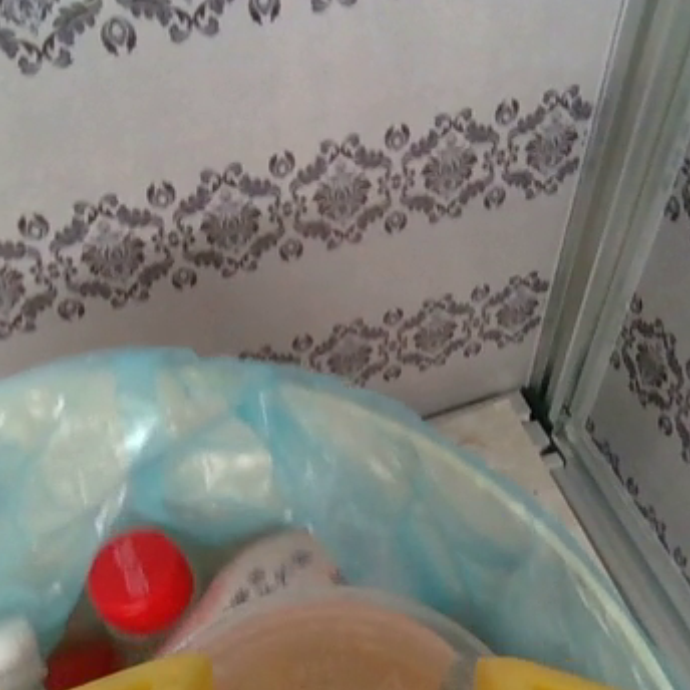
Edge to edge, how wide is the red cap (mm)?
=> About 32 mm.
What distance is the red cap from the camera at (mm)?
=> About 235 mm.
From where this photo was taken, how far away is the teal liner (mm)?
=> About 220 mm.
